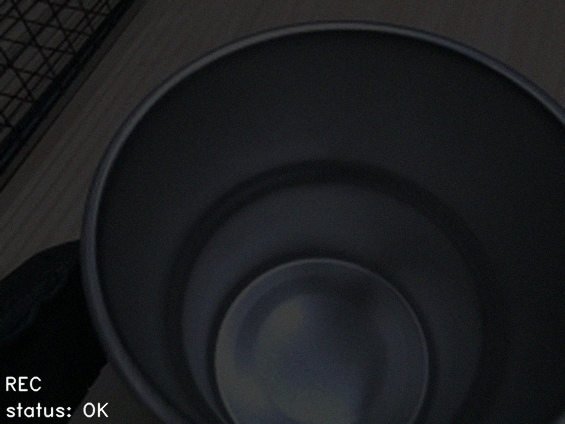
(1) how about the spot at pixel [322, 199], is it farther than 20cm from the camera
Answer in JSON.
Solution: {"result": false}
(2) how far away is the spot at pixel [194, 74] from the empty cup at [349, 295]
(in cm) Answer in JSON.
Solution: {"result_cm": 6.3}
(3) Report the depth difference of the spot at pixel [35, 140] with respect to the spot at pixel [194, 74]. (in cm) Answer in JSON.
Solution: {"result_cm": 10.8}
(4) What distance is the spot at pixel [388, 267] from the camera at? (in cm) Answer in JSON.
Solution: {"result_cm": 11.1}
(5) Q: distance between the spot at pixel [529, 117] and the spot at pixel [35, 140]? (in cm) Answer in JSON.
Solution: {"result_cm": 17.1}
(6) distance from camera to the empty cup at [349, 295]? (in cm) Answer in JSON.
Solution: {"result_cm": 11.5}
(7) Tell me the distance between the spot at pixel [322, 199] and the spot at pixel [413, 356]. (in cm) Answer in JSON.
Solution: {"result_cm": 3.9}
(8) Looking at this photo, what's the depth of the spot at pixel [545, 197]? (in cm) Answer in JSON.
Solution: {"result_cm": 7.6}
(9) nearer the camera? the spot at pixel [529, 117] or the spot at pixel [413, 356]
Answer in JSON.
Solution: {"result": "spot at pixel [529, 117]"}
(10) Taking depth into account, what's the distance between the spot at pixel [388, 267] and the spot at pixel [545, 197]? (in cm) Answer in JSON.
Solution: {"result_cm": 4.1}
